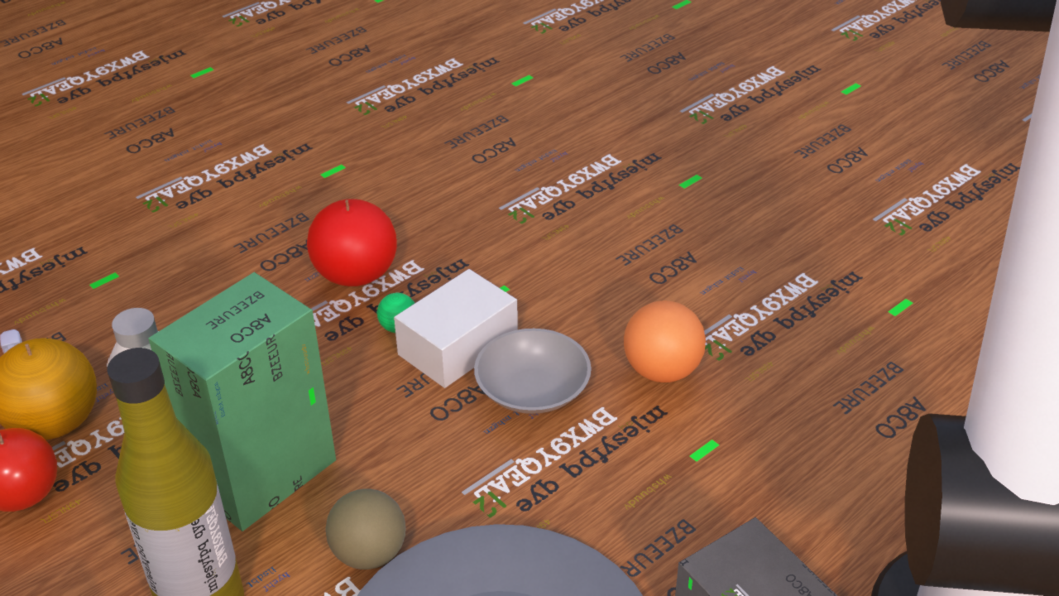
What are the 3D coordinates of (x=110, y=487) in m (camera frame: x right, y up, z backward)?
(-0.321, -0.145, -1.006)

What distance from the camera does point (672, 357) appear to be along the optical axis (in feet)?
3.420

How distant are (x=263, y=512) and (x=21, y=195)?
50.2 cm

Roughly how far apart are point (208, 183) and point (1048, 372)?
85.8cm

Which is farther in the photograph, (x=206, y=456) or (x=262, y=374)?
(x=262, y=374)

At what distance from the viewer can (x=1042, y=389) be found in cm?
70.7

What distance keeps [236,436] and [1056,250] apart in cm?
54.7

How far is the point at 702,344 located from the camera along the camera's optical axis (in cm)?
105.8

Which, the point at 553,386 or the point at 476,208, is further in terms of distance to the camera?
the point at 476,208

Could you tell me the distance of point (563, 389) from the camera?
1.074 m

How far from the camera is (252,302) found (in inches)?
36.44

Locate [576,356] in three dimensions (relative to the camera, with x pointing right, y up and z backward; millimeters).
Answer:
(39, -48, -1083)

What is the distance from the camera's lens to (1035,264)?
683 millimetres

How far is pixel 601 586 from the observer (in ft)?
2.999

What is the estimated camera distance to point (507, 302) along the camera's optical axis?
1.095 m

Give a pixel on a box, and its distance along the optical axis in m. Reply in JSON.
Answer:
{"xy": [454, 326], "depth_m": 1.074}

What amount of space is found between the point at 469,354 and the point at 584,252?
7.29 inches

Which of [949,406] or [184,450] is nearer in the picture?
[184,450]
